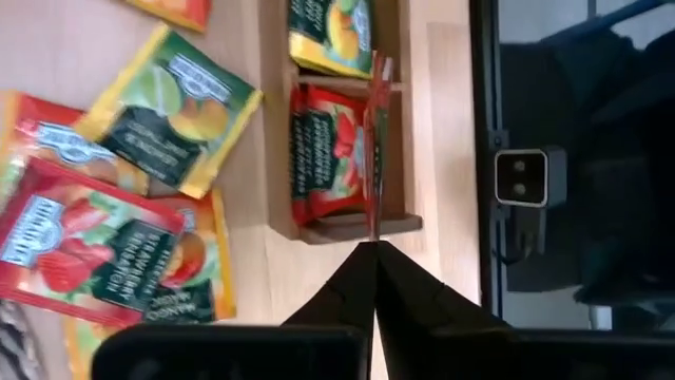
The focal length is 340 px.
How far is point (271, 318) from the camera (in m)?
0.22
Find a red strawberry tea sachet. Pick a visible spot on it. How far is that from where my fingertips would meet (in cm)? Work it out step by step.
Where the fingertips would meet: at (372, 255), depth ~ 11.0 cm
Red strawberry tea sachet: at (90, 236), depth ~ 16.3 cm
Ahead = object depth - fingertip depth = 16.3 - 11.0 = 5.3 cm
Right of the fingertips ~ -13.1 cm
Down from the fingertips ~ 0.1 cm
Distance = sqrt(ahead**2 + right**2 + down**2) = sqrt(5.3**2 + (-13.1)**2 + 0.1**2) = 14.1 cm
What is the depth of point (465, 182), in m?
0.28
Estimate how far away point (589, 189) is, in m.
0.61
